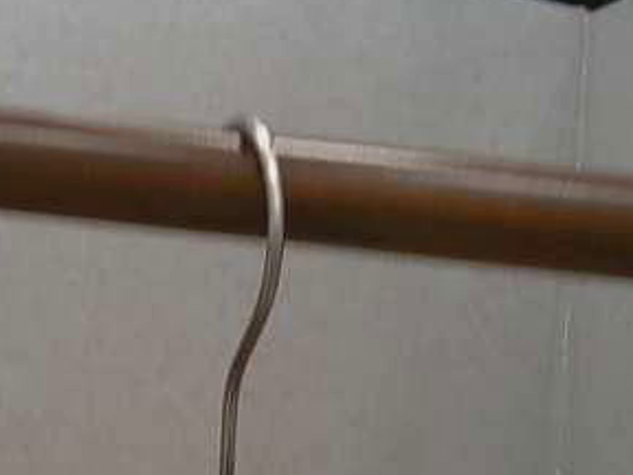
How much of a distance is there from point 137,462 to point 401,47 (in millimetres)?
478

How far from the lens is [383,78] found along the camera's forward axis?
879mm

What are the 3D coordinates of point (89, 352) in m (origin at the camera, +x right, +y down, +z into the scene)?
(-0.205, 0.104, 0.757)

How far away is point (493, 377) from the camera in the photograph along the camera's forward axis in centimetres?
91.1

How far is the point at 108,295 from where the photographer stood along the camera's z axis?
76.7 cm

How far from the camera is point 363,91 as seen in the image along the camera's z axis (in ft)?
2.85

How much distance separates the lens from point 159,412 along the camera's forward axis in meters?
0.78

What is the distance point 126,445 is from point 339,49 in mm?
427

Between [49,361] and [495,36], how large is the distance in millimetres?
555

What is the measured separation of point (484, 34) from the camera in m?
0.93

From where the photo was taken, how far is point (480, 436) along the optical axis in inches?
35.57

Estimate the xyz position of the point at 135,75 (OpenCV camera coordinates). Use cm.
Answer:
(-16.3, -14.4, 77.9)

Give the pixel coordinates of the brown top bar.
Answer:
(552, 227)

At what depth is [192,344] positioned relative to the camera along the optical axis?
791mm

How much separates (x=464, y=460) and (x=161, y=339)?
34.5 centimetres
